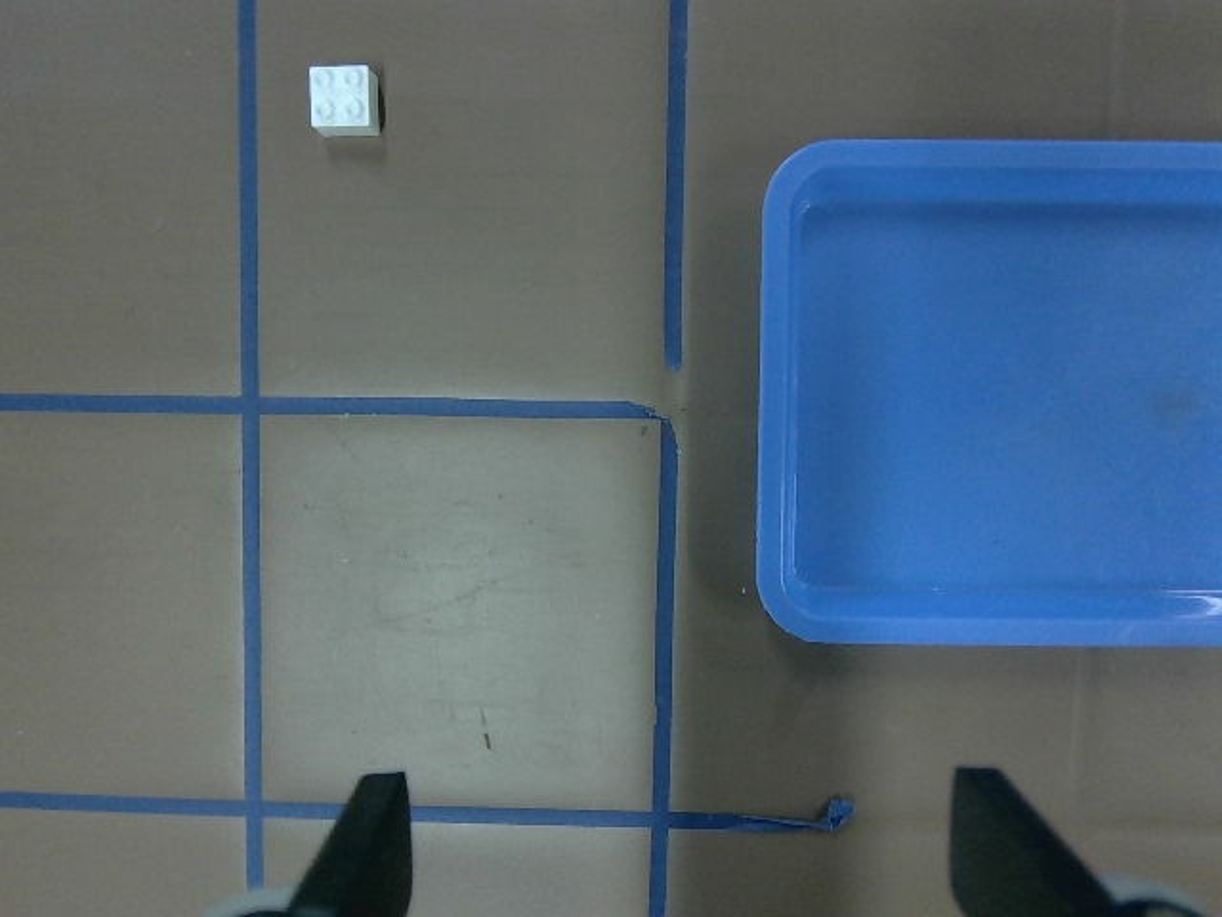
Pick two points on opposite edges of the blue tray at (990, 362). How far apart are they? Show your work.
True size ≈ 26.3 cm
Opposite edges: (990, 142), (990, 642)
Size in the image = 642 - 142 = 500 px
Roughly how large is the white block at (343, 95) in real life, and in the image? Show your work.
True size ≈ 3.6 cm
Opposite edges: (342, 65), (345, 134)
Size in the image = √((345 - 342)² + (134 - 65)²) = 69 px
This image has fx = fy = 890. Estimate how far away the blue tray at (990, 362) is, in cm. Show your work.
Distance = focal length × true size / size in the image = 890 × 26.3 / 500 = 46.8 cm
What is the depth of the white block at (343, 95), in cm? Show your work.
Distance = focal length × true size / size in the image = 890 × 3.6 / 69 = 46.4 cm
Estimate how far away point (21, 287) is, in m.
0.507
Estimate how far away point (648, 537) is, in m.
0.509
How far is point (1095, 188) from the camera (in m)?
0.477
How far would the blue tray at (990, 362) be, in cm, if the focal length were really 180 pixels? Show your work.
Distance = focal length × true size / size in the image = 180 × 26.3 / 500 = 9.5 cm
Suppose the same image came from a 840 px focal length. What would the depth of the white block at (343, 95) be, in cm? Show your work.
Distance = focal length × true size / size in the image = 840 × 3.6 / 69 = 43.8 cm
